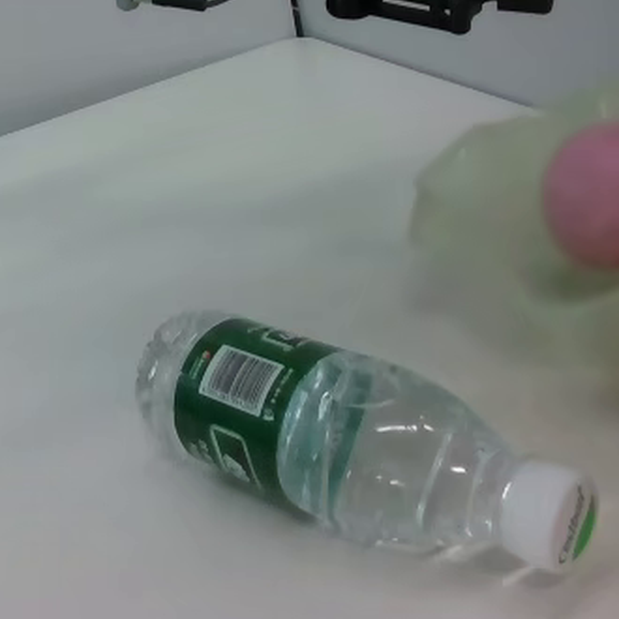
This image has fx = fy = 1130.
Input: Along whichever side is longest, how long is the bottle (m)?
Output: Approx. 0.185 metres
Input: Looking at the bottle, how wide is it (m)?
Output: Approx. 0.065 metres
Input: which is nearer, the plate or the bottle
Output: The bottle
